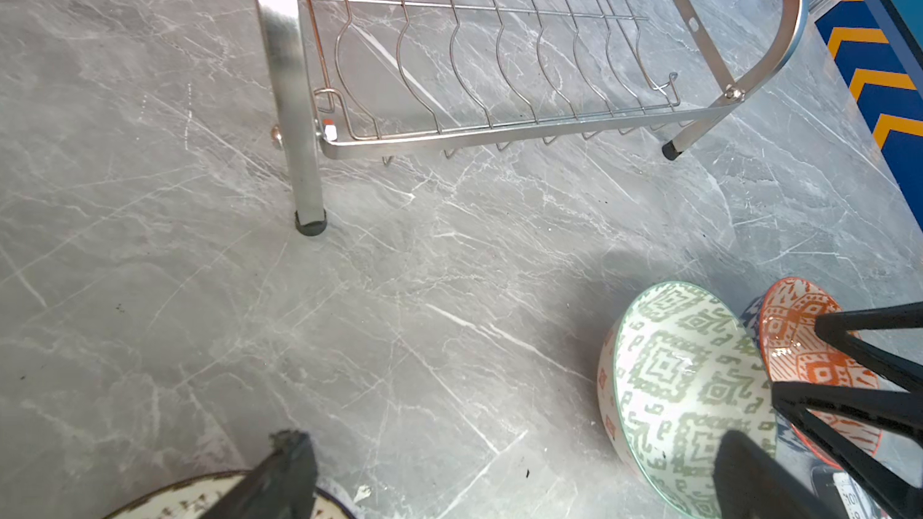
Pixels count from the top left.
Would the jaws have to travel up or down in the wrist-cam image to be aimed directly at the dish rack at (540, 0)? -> Up.
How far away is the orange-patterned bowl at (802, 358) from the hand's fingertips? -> Roughly 26.5 cm.
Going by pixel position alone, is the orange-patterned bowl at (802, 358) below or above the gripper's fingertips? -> Above.
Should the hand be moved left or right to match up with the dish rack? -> Right.
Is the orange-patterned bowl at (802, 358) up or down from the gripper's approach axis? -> Down.
